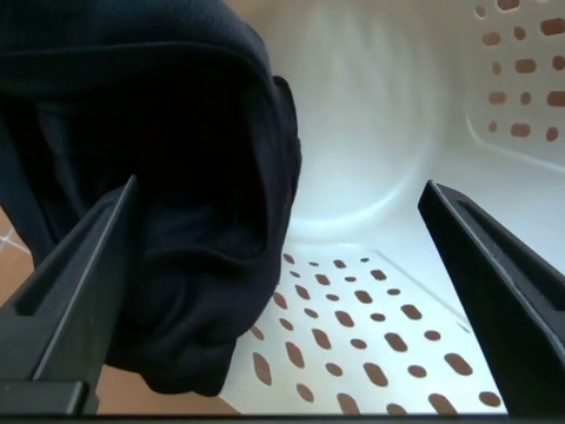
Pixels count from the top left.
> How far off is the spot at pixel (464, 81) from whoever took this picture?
0.441m
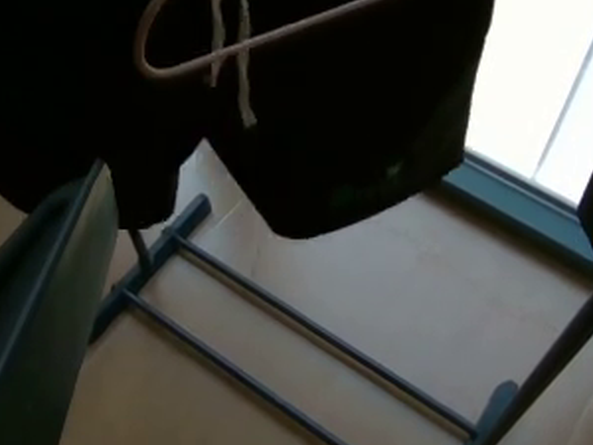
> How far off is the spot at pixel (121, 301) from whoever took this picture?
1.315m
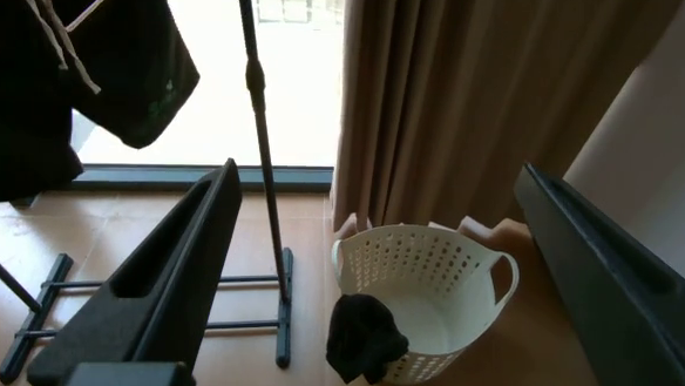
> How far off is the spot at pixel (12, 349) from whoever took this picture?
1.058m
